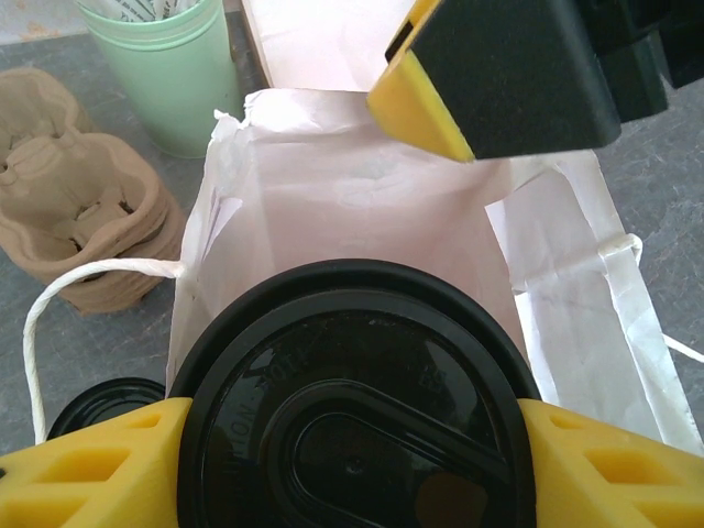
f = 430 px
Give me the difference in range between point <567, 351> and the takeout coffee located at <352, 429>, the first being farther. 0.065 m
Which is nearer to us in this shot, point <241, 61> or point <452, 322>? point <452, 322>
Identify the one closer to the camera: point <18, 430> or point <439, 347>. point <439, 347>
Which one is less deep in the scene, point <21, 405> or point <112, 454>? point <112, 454>
